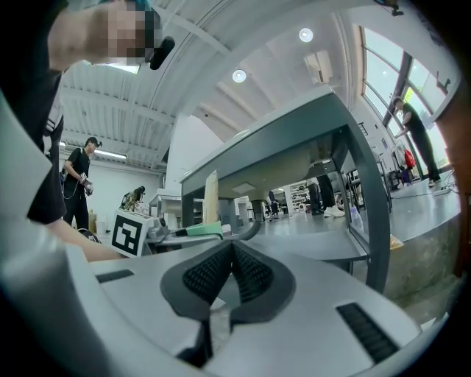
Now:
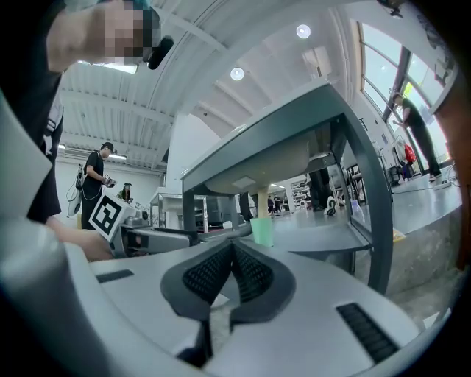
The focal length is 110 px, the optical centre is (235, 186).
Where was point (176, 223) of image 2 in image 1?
[175, 225]
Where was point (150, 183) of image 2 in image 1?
[149, 183]
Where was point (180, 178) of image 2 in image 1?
[180, 181]
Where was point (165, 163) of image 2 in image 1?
[165, 163]
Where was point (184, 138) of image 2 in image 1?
[185, 139]
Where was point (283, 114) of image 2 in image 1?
[286, 123]
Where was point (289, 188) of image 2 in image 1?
[288, 190]
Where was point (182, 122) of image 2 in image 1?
[183, 123]
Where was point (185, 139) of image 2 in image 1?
[186, 140]
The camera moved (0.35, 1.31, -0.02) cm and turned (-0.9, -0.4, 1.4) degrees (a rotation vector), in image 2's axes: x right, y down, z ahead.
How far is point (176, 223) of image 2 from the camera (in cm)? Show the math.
Same point in image 1: (175, 225)
Lens distortion: too large to triangulate
Estimated depth: about 142.8 cm
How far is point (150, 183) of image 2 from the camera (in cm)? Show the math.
Same point in image 1: (149, 183)
Lens distortion: too large to triangulate
Estimated depth: about 388.4 cm
